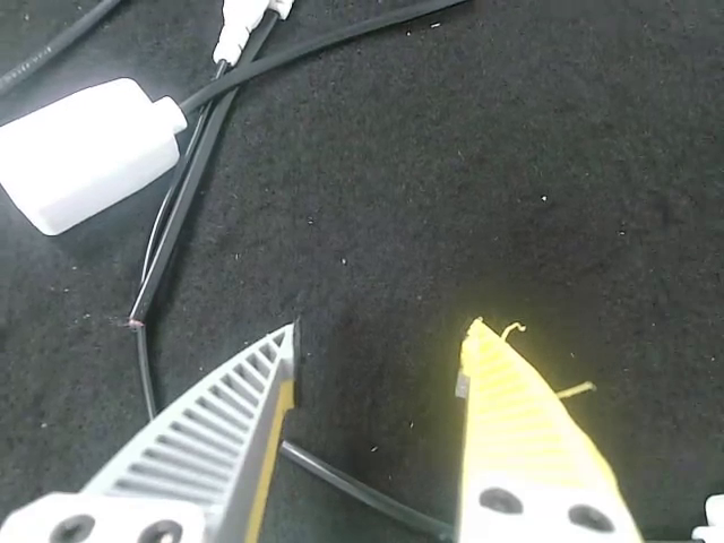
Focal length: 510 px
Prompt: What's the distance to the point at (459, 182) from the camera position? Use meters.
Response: The scene depth at the point at (459, 182) is 0.194 meters.

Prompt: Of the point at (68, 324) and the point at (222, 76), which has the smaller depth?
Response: For the point at (68, 324) versus the point at (222, 76), closer to the camera is the point at (68, 324).

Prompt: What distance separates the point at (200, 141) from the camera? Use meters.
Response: The estimated depth of the point at (200, 141) from the camera is 0.186 meters.

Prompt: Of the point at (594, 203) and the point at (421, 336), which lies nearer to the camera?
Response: Comparing the point at (594, 203) and the point at (421, 336), the smaller distance from the camera belongs to the point at (421, 336).

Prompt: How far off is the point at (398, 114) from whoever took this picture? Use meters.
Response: The point at (398, 114) has a depth from the camera of 0.202 meters.

